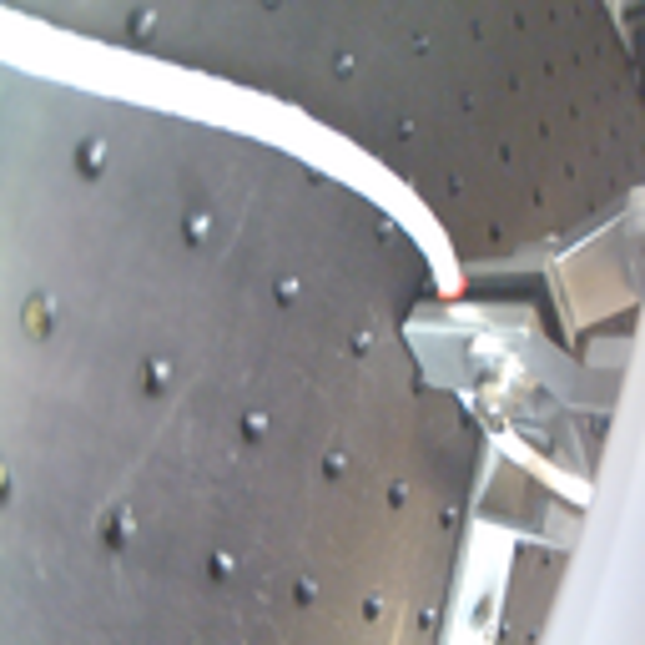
the spot at pixel [355, 486] z-depth	5 inches
foreground pick, the spot at pixel [476, 108] vs the spot at pixel [229, 405]	The spot at pixel [229, 405]
foreground pick, the spot at pixel [597, 194] vs the spot at pixel [511, 491]	The spot at pixel [511, 491]
depth to the spot at pixel [430, 435]	6 inches
measured distance the spot at pixel [476, 108] to the spot at pixel [430, 435]	3 inches
